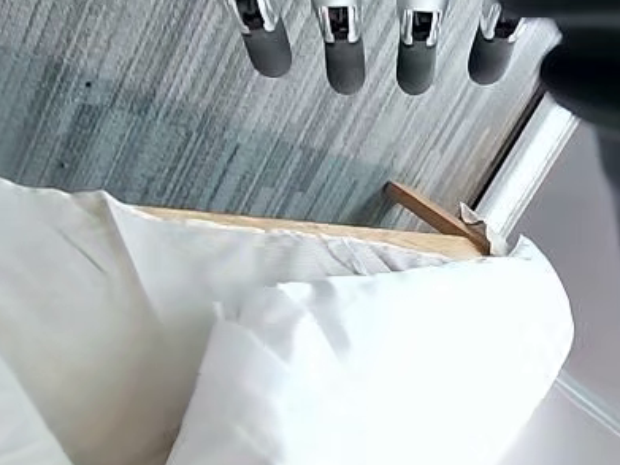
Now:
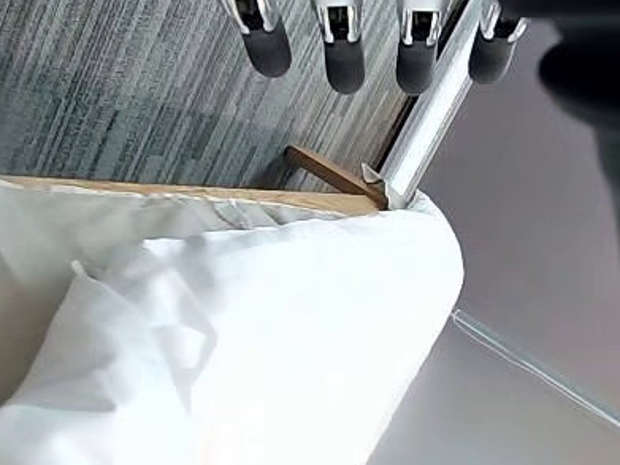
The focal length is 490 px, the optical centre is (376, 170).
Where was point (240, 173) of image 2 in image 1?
[340, 207]
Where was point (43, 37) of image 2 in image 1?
[183, 74]
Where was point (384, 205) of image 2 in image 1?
[486, 249]
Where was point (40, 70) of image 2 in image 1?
[177, 105]
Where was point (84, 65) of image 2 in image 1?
[215, 101]
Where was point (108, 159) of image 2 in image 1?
[226, 189]
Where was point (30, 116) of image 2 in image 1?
[164, 146]
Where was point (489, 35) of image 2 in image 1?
on the gripper
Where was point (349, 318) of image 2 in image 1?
[470, 383]
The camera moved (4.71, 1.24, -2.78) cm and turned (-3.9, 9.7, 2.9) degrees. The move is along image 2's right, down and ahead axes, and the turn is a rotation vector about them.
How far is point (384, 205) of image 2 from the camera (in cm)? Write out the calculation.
Same point in image 1: (486, 249)
Lens distortion: small
Without the rotation = (486, 249) rotated by (3.9, -9.7, -2.9) degrees = (404, 210)
Disparity in x = 404 − 384 = 20 px
Pixels from centre = 404 − 376 = 28 px
Depth = (focal length × move right − pixels from centre × move ahead) / disparity = (490 × 4.71 − 28 × (-2.78)) / 20 = (2307.9 − (-77.84)) / 20 = 2385.74 / 20 = 119.3 cm
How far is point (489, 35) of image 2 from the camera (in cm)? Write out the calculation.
Same point in image 1: it moves with the camera, so can't triangulate
Depth ≈ 15.6 cm
